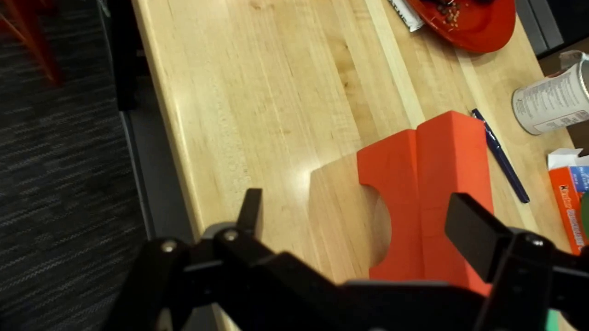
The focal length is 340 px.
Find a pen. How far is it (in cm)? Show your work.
Pixel: (502, 159)
Edges: (473, 109), (526, 203)
Span in the image = sqrt((526 - 473)^2 + (203 - 109)^2) = 108 px
Physical span ≈ 14.0 cm
Depth = focal length * physical span / span in the image = 340 * 14.0 / 108 = 44.1 cm
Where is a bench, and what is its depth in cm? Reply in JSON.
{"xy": [276, 101], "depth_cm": 33.5}
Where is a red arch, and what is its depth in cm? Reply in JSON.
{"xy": [404, 197], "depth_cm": 28.6}
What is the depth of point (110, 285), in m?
1.107
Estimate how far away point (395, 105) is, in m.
0.404
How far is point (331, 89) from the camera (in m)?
0.367
